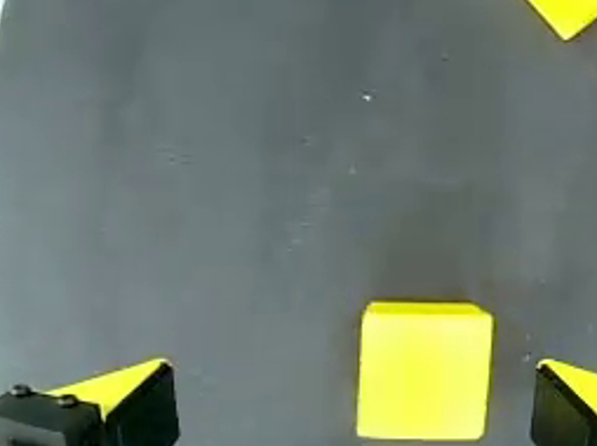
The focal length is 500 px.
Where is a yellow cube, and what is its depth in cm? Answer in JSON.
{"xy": [426, 369], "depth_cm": 10.5}
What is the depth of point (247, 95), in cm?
14.4
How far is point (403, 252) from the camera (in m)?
0.137
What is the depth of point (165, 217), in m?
0.142
